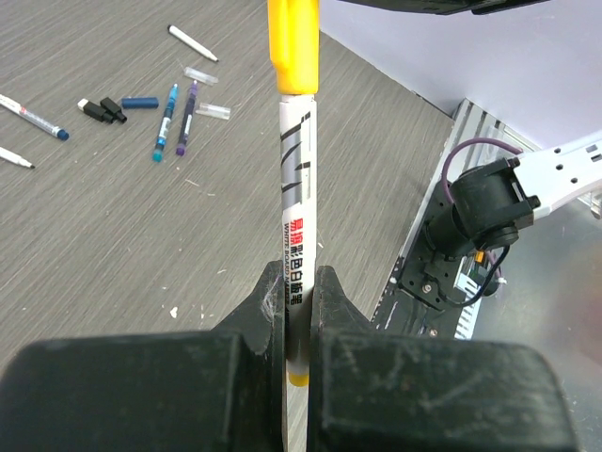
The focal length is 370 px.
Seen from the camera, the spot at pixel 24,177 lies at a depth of 38 cm.
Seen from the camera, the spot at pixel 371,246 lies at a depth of 48 cm.
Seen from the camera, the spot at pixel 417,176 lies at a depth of 55 cm.
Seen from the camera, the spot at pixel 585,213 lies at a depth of 64 cm.
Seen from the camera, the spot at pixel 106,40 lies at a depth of 48 cm.
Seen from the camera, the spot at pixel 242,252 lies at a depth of 42 cm.
